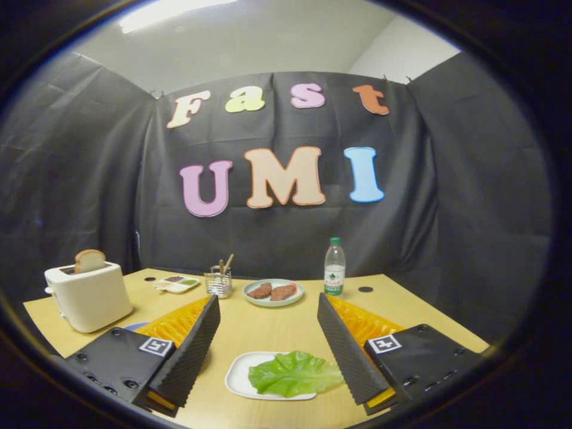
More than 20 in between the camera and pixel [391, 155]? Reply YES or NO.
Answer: YES
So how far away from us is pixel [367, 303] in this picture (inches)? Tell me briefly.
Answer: It's 19.8 in away.
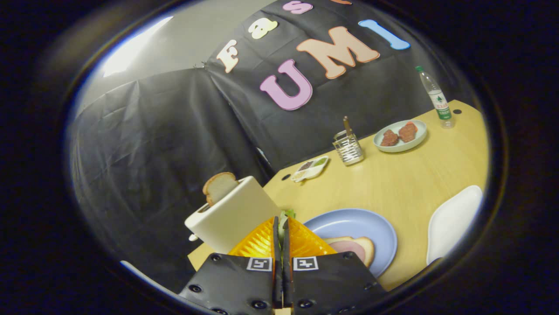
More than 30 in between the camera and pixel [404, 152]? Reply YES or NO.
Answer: NO
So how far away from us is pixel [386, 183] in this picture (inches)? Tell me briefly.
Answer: It's 10.6 in away.
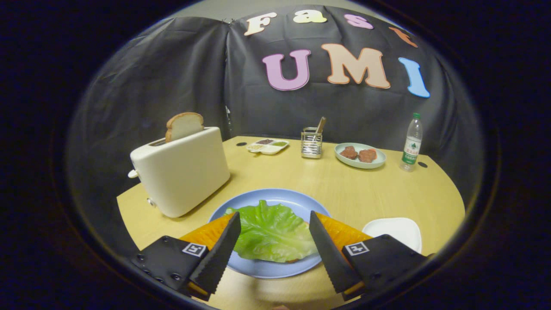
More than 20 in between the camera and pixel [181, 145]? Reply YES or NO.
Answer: NO
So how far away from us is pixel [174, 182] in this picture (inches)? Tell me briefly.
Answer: It's 8.4 in away.
